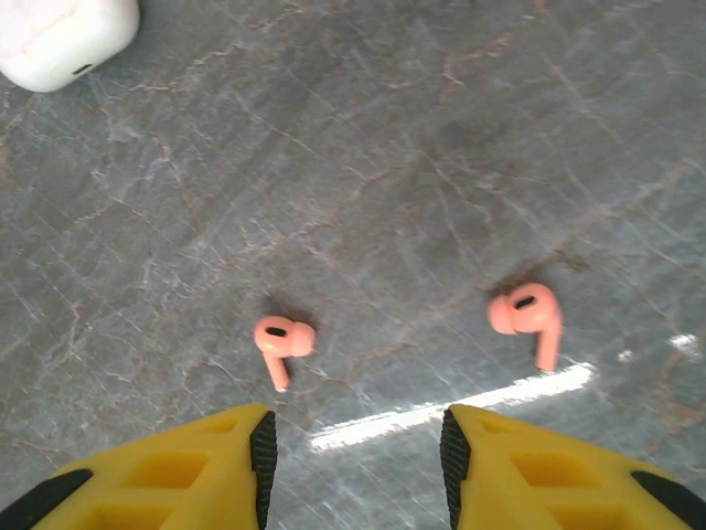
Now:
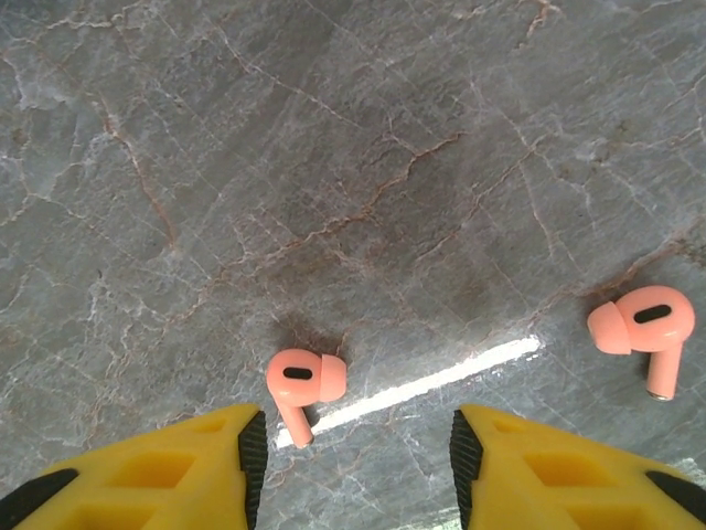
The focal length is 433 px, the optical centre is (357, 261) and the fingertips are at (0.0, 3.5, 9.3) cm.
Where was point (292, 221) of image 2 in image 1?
[280, 224]
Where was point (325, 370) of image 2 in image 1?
[297, 331]
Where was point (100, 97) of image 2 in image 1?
[159, 135]
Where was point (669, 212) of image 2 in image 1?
[548, 229]
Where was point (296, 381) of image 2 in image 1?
[275, 337]
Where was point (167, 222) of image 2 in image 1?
[196, 221]
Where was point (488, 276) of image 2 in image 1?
[417, 271]
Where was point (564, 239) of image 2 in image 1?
[471, 246]
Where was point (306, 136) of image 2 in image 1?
[290, 165]
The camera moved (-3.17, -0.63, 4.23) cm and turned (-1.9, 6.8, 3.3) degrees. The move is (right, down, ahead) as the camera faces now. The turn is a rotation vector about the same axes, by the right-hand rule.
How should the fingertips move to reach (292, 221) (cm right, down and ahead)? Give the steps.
In image 1: (280, 224)
Lens distortion: small
Without the rotation = (280, 224) rotated by (1.9, -6.8, -3.3) degrees = (223, 214)
Disparity in x = 223 - 292 = -69 px
Pixels from centre = 223 - 357 = -134 px
Depth = (focal length * move right - pixels from centre * move ahead) / disparity = (433 * (-3.17) - (-134) * 4.23) / (-69) = (-1372.61 - (-566.82)) / (-69) = -805.79 / (-69) = 11.7 cm
Right of the camera = (x - centre x) * depth / focal length = (292 - 357) * 11.7 / 433 = -1.8 cm
Down from the camera = (y - centre y) * depth / focal length = (221 - 261) * 11.7 / 433 = -1.1 cm
From the fingertips = (right, down, depth) - fingertips = (-1.8, -1.1, 11.7) - (0.0, 3.5, 9.3) = (-1.8, -4.6, 2.4) cm
Between the fingers? no
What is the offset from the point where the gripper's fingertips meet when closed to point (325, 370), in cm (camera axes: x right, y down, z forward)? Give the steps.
In image 1: (297, 331)
Lens distortion: small
Without the rotation = (297, 331) rotated by (1.9, -6.8, -3.3) degrees = (248, 323)
Disparity in x = 248 - 325 = -77 px
Pixels from centre = 248 - 357 = -109 px
Depth = (focal length * move right - pixels from centre * move ahead) / disparity = (433 * (-3.17) - (-109) * 4.23) / (-77) = (-1372.61 - (-461.07)) / (-77) = -911.54 / (-77) = 11.8 cm
Right of the camera = (x - centre x) * depth / focal length = (325 - 357) * 11.8 / 433 = -0.9 cm
Down from the camera = (y - centre y) * depth / focal length = (370 - 261) * 11.8 / 433 = 3.0 cm
From the fingertips = (right, down, depth) - fingertips = (-0.9, 3.0, 11.8) - (0.0, 3.5, 9.3) = (-0.9, -0.5, 2.5) cm
Between the fingers? no
